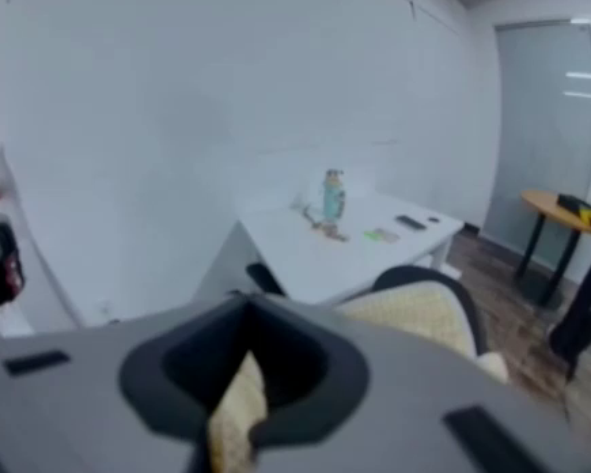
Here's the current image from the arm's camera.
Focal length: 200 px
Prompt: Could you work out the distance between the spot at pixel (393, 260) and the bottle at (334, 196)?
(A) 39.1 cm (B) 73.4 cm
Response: A

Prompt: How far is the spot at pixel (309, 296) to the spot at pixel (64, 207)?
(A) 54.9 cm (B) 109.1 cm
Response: B

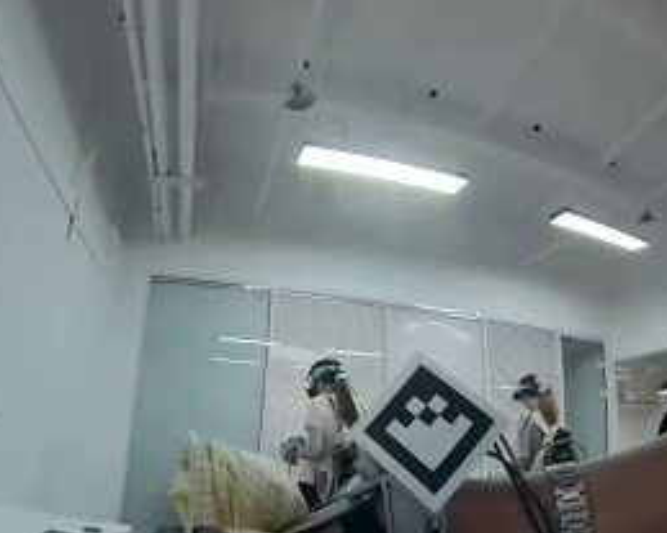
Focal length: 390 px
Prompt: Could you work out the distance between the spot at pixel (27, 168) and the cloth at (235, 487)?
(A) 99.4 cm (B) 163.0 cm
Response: B

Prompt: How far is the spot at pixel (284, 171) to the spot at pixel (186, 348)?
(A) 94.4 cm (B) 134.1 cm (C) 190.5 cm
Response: C

